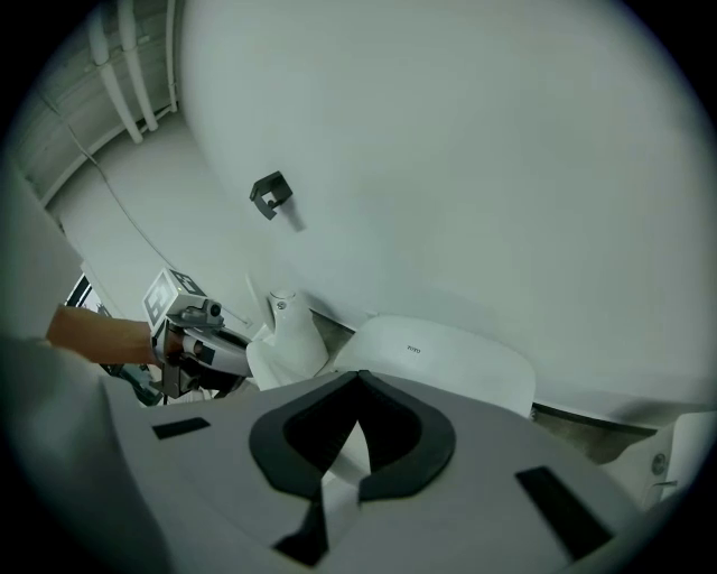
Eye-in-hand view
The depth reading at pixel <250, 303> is 1.452m.
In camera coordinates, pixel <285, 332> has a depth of 0.914m.
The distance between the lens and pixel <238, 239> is 1.290m.
